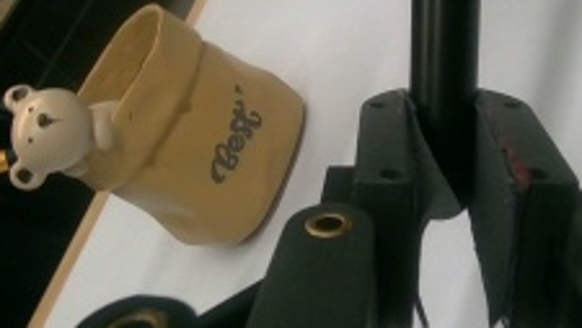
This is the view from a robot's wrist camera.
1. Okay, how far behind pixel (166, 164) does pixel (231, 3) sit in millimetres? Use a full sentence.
Compared with pixel (166, 164), pixel (231, 3) is farther from the lens by 182 mm.
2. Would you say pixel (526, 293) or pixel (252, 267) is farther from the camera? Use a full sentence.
Comparing how far pixel (526, 293) and pixel (252, 267) are from the camera, the farther is pixel (252, 267).
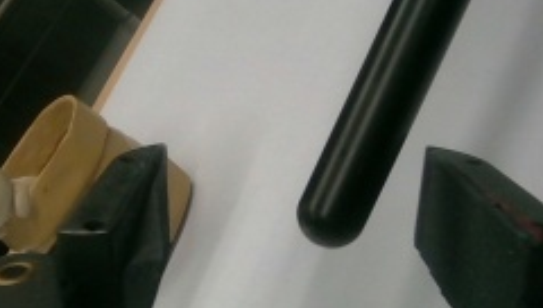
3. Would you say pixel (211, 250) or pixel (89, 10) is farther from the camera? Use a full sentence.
Comparing how far pixel (211, 250) and pixel (89, 10) are from the camera, the farther is pixel (89, 10).
